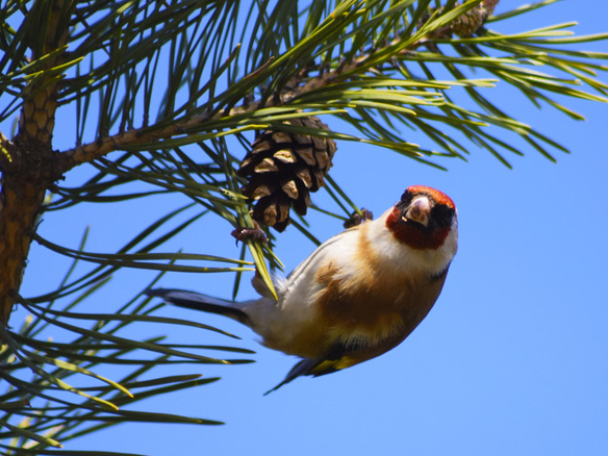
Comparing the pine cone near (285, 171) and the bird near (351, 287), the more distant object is the bird.
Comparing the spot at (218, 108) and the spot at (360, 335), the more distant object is the spot at (360, 335).
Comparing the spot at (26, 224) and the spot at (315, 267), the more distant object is the spot at (315, 267).
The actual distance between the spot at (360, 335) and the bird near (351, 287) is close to 20 mm.
